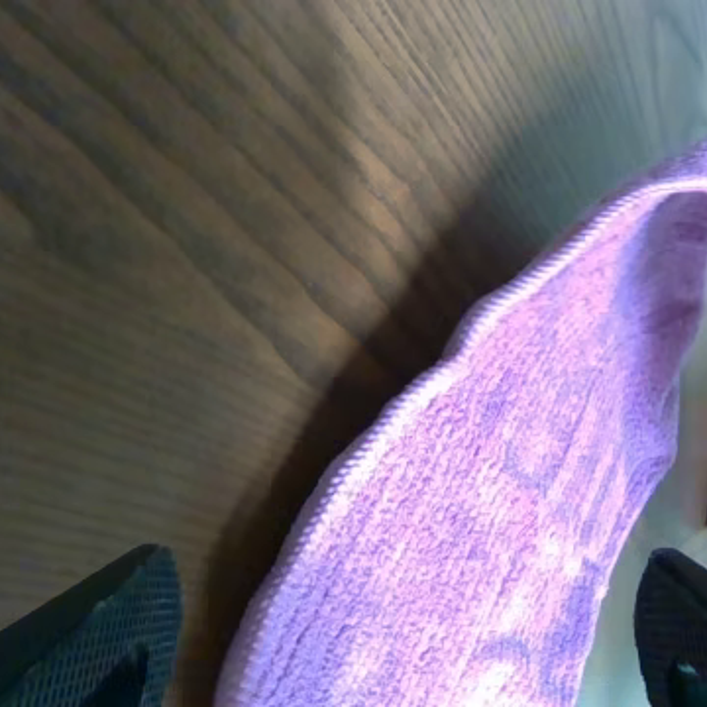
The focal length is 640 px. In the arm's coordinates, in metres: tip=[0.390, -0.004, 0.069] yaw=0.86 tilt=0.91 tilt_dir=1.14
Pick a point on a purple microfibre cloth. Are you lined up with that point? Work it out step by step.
Purple microfibre cloth: pixel (429, 598)
Where the gripper would land if lowered vertically: (123, 450)
Error right in the picture ~ 0.111 m
Error up in the picture ~ -0.093 m
Picture right, in the arm's axes = (cos(yaw), sin(yaw)) = (cos(0.86), sin(0.86)) = (0.652, 0.758)
Picture up, in the arm's axes = (-sin(yaw), cos(yaw)) = (-0.758, 0.652)
Move = error right * picture right + error up * picture up = 0.111 * (0.652, 0.758) + (-0.093) * (-0.758, 0.652) = (0.143, 0.024) m
New position = tip + move = (0.390, -0.004) + (0.143, 0.024) = (0.533, 0.020) m
Length of the move = sqrt(0.143**2 + 0.024**2) = 0.145 m
Lined up (within 0.02 m)? 0.145 >= 0.02, so no
